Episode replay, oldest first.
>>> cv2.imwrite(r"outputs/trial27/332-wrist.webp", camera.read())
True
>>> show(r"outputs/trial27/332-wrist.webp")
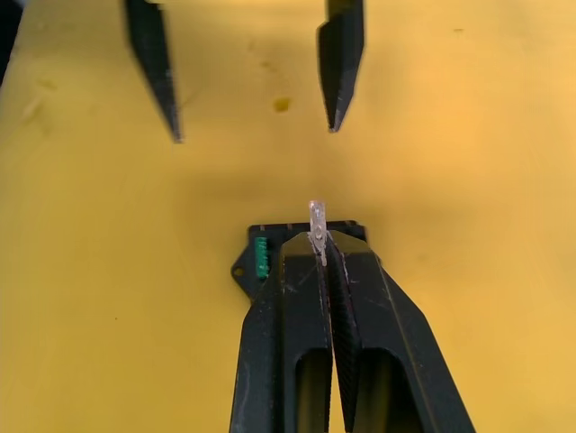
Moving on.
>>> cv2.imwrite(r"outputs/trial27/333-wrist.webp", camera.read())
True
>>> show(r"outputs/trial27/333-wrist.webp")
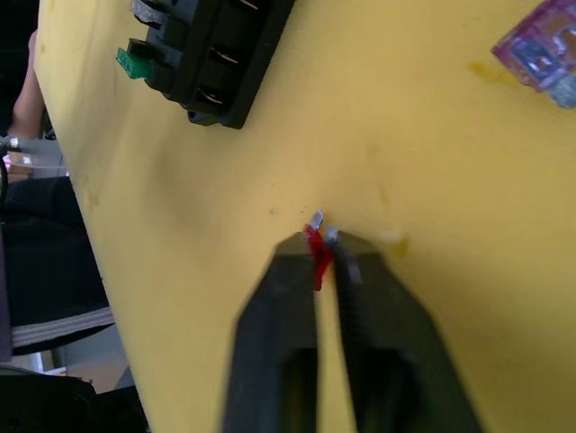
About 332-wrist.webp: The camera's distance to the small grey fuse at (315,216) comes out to 0.099 meters.
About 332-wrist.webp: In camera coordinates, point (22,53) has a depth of 0.245 meters.
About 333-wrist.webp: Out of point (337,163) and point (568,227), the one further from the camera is point (337,163).
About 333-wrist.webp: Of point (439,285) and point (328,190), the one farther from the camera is point (328,190).
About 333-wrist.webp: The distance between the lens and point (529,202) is 0.072 meters.
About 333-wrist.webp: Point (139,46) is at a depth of 0.126 meters.
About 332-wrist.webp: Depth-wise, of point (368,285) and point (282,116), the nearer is point (368,285).
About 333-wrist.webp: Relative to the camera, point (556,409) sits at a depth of 0.067 meters.
